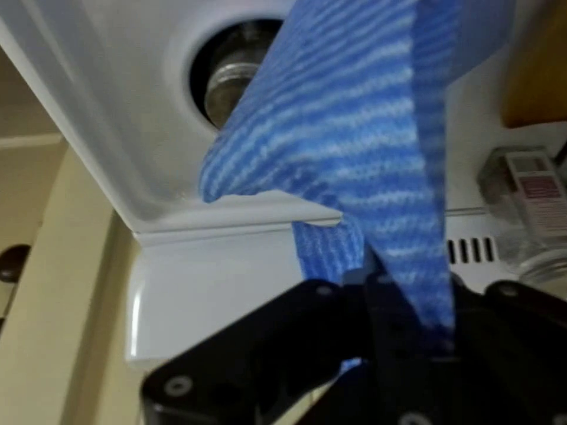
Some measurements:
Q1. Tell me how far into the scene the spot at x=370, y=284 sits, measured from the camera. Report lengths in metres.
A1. 0.124

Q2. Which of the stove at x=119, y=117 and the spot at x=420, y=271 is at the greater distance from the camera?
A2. stove at x=119, y=117

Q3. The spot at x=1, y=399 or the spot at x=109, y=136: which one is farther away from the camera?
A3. spot at x=1, y=399

